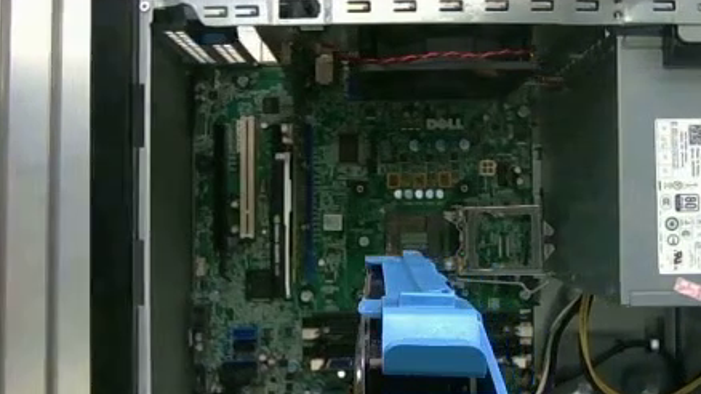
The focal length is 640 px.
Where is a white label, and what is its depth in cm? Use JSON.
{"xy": [695, 148], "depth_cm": 31.7}
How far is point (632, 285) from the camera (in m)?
0.315
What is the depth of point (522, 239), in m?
0.453
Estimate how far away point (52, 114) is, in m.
0.478
